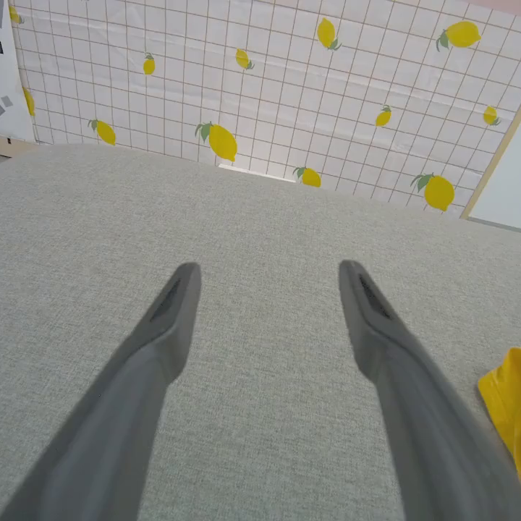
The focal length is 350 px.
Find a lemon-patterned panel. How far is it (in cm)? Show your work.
Location: (266, 87)
Edges: (34, 107), (519, 107)
Apparent size = 519 - 34 = 485 px
True size: about 125.8 cm
Distance = focal length * true size / apparent size = 350 * 125.8 / 485 = 90.8 cm
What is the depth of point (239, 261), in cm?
29.2
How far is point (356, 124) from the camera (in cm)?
87.0
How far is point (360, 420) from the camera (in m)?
0.199
